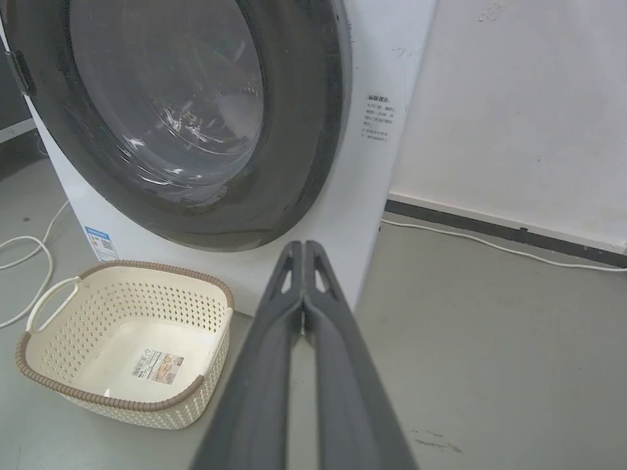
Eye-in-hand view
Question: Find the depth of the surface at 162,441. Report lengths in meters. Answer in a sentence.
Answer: Looking through the camera, the surface at 162,441 is about 0.499 meters away.

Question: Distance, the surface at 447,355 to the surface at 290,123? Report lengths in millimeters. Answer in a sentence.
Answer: As the crow flies, the surface at 447,355 to the surface at 290,123 is 581 millimeters.

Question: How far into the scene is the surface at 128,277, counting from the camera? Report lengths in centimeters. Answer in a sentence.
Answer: The surface at 128,277 sits 59.9 centimeters from the camera.

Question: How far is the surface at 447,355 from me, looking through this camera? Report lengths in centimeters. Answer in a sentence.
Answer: From the viewpoint of this photo, the surface at 447,355 is 67.1 centimeters away.

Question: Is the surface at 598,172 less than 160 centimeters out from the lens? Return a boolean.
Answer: True

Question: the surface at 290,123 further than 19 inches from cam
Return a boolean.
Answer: False

